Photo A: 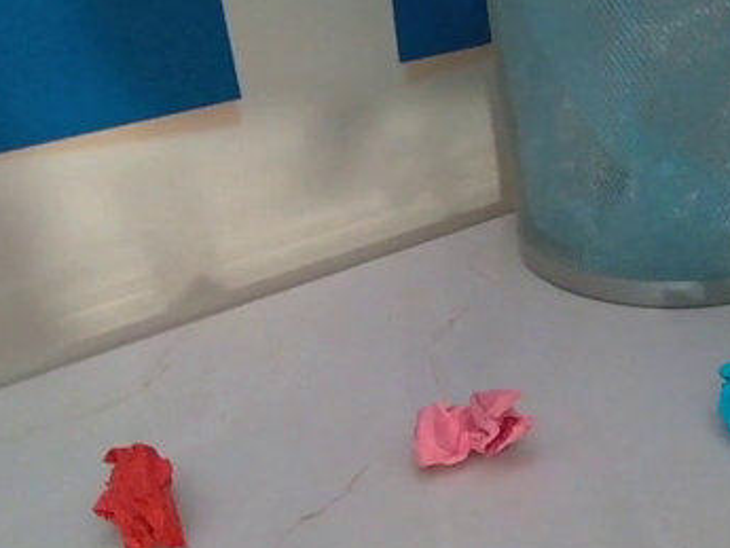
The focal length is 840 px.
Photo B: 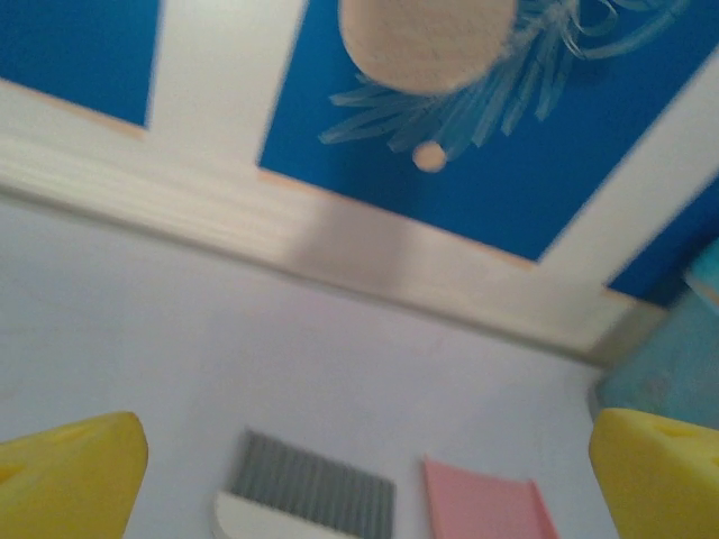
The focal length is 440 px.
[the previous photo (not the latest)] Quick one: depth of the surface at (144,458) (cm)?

about 37.5 cm

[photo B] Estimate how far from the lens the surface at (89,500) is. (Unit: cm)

about 7.9 cm

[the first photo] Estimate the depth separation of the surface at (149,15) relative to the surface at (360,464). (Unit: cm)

about 13.8 cm

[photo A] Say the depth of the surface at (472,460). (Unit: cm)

about 39.1 cm

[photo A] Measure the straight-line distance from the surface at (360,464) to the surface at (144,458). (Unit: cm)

about 10.0 cm

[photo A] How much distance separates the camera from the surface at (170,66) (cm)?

about 55.6 cm

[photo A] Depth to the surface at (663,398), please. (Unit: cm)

about 41.3 cm

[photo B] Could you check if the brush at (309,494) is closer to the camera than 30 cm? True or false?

false

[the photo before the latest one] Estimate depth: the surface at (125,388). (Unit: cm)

about 50.4 cm

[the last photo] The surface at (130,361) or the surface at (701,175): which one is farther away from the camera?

the surface at (701,175)

